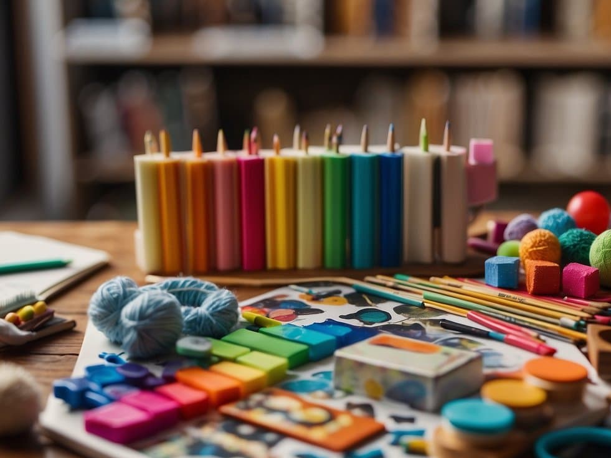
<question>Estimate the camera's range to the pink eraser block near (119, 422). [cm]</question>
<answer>77.1 centimeters</answer>
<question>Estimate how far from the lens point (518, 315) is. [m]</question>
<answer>0.974 meters</answer>
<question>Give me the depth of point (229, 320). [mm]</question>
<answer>928 millimeters</answer>
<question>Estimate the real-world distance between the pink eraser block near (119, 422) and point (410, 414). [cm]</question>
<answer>17.8 centimeters</answer>
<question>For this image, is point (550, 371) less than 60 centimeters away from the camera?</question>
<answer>No</answer>
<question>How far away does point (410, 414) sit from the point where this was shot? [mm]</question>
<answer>805 millimeters</answer>
